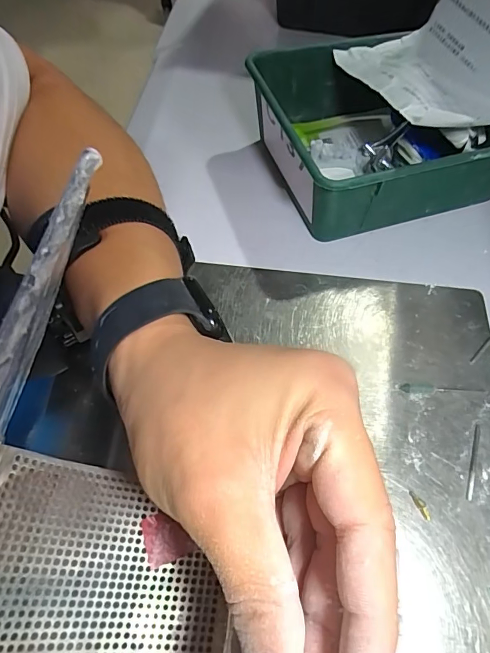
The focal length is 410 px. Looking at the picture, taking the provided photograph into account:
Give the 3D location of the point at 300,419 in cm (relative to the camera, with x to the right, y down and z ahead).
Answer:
(1.8, 2.9, 12.4)

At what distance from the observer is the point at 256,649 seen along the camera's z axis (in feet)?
0.358

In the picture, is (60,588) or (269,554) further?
(60,588)

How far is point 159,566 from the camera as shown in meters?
0.186

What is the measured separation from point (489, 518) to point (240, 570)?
0.158 meters

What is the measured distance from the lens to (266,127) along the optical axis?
34.9 centimetres

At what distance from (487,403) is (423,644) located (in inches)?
5.21

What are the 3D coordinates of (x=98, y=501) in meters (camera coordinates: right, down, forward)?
(-0.064, 0.079, 0.188)

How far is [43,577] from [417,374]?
0.214 metres

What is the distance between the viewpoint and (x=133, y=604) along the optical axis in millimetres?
177

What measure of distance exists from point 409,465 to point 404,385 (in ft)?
0.155

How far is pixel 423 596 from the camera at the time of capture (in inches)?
7.23

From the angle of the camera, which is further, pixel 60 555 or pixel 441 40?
pixel 441 40

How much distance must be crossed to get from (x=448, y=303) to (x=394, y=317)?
4.2 centimetres

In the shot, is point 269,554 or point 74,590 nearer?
point 269,554

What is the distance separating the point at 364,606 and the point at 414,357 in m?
0.176

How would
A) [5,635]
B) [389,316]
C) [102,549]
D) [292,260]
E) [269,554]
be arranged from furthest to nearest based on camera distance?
[292,260] > [389,316] > [102,549] > [5,635] > [269,554]

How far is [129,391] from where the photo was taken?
0.508 ft

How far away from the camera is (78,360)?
259 mm

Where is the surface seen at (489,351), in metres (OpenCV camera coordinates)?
(0.159, 0.017, 0.252)

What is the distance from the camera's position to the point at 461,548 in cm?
19.4

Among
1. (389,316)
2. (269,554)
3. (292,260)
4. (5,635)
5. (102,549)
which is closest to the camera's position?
(269,554)

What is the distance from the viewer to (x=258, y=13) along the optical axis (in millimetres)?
518
